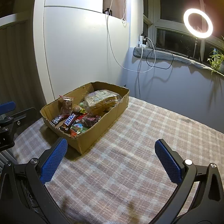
Query: The checked tablecloth at pixel (135, 155) is how far from the camera?
Result: 226 millimetres.
Query: Based on this photo, what's the distance between the point at (90, 35) and the white wall panel at pixel (84, 56)?
Result: 105 millimetres.
Query: Tell me how far into the scene the white wall panel at pixel (84, 56) sits, measured from the camera.
Result: 405 millimetres.
Query: Along the viewing direction, how far away is the point at (90, 35)?
Result: 374 millimetres.
